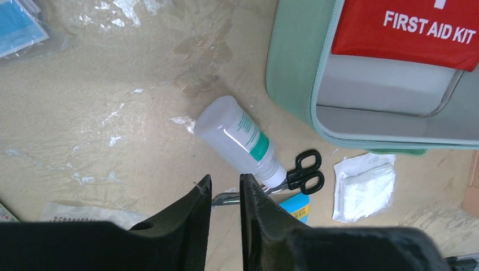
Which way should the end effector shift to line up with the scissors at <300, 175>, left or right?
Going by the photo, right.
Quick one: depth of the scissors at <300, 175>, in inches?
About 11.5 inches.
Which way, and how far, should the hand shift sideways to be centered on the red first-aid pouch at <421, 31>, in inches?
It comes to 6.9 inches right.
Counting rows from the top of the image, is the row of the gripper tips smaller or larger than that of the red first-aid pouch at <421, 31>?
The row number is larger for the gripper tips.
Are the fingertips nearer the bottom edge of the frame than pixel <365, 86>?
Yes.
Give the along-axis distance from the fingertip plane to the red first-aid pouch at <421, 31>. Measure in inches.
5.7 inches.
